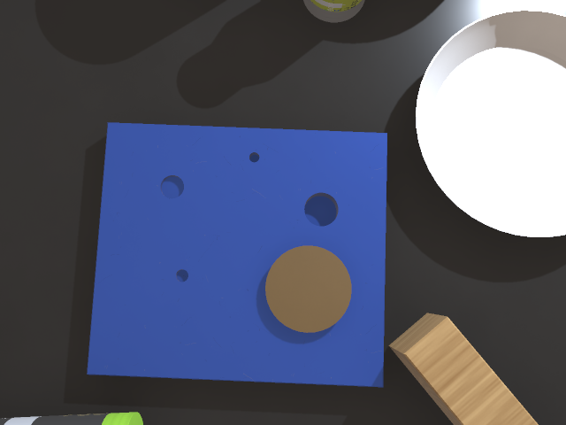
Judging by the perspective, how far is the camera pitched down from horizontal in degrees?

82

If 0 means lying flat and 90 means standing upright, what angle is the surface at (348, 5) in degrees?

90

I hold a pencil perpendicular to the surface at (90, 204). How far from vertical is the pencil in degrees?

0

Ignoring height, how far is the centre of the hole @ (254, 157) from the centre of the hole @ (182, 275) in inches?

3.3

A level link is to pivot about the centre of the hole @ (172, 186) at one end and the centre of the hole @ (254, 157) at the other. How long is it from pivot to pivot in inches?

2.1

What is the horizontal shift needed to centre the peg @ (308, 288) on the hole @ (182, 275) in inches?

3.0

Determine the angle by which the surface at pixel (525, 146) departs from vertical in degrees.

90

